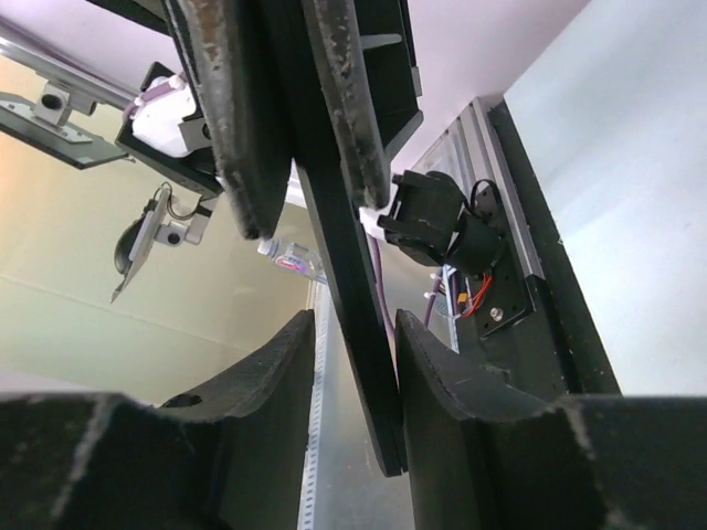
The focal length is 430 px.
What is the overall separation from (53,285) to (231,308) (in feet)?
1.72

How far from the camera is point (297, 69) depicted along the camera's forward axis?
0.272 feet

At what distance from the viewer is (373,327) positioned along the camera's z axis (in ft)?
0.37

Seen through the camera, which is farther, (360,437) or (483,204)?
(360,437)

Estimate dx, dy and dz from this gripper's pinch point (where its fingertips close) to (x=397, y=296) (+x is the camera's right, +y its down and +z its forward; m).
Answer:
(0.062, 0.028, 0.527)

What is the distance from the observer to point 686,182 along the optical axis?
1.129ft

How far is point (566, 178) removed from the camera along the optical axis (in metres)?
0.46

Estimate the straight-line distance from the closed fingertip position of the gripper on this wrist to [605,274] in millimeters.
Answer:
318

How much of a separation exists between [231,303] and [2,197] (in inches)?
28.03

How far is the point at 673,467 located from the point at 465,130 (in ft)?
2.30

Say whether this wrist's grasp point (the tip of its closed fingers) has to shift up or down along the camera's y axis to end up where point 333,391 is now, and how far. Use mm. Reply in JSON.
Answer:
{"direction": "down", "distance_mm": 198}

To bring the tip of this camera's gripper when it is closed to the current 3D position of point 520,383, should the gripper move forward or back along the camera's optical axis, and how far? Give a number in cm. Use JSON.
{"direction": "forward", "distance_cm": 26.0}

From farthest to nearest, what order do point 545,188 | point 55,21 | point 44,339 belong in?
point 44,339, point 55,21, point 545,188

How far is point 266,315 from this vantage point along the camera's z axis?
1495 mm

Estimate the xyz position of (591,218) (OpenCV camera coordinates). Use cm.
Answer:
(22.5, -4.8, 41.3)

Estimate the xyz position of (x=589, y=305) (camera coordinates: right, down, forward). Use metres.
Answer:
(0.206, 0.034, 0.382)

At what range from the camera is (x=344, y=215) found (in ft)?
0.33

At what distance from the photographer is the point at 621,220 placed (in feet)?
1.26

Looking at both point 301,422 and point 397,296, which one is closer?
point 301,422

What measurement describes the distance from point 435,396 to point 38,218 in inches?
60.06

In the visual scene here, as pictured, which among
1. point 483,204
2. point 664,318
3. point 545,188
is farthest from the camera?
point 483,204

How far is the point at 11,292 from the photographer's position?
4.103 ft

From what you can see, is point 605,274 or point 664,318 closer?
point 664,318

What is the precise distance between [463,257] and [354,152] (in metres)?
0.42

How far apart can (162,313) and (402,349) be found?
4.755 feet

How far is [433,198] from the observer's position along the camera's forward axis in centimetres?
43.7

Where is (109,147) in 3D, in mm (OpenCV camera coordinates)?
(-425, -206, 732)
